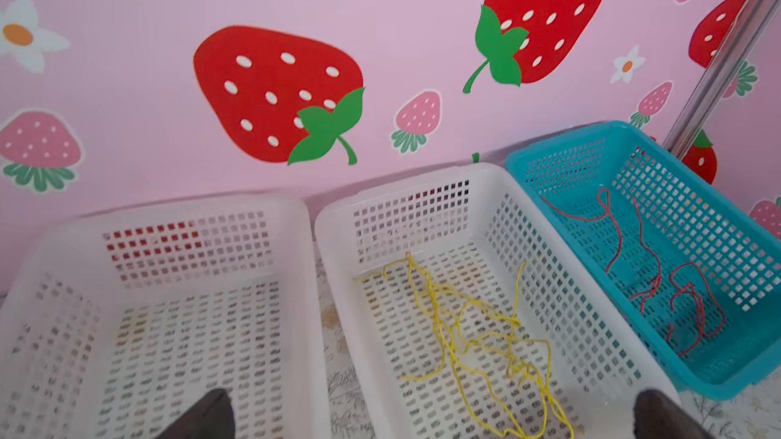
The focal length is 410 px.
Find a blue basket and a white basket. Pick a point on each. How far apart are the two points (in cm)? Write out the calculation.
Blue basket: at (775, 300), depth ≈ 52.2 cm
White basket: at (461, 215), depth ≈ 58.7 cm
Difference across the image ≈ 40.8 cm
Depth difference = 58.7 - 52.2 = 6.5 cm
Distance = √(difference across the image² + depth difference²) = √(40.8² + 6.5²) = 41.3 cm
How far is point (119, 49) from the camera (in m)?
0.39
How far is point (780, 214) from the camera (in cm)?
67.7
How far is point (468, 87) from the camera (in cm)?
56.1
